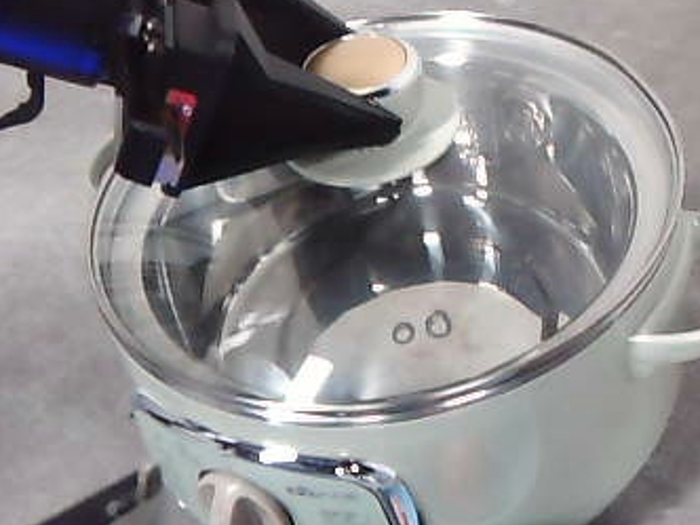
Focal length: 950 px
**Question:** Which side edge of the image does the lid at (456, 226) fail to be nearer to than the steamer at (582, 416), left or right?
**Answer:** right

**Question:** Sorting the steamer at (582, 416) and the lid at (456, 226) by pixel row counted from the top, smallest first, which ends up first in the list: the lid at (456, 226) or the steamer at (582, 416)?
**Answer:** the lid

**Question:** To nest the lid at (456, 226) onto the steamer at (582, 416), which horizontal direction must the lid at (456, 226) move as the camera sees it: left or right?
**Answer:** right

